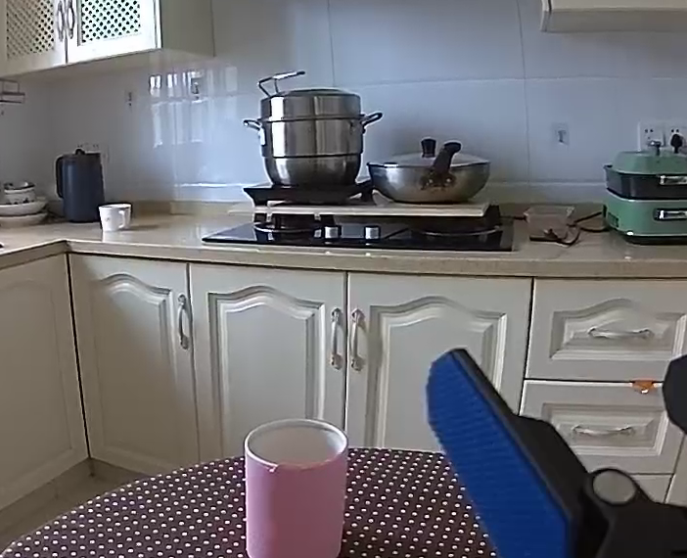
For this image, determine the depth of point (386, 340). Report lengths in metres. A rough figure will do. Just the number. 1.3
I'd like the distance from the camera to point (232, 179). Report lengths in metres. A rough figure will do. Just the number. 2.0
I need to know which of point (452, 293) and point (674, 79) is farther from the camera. point (674, 79)
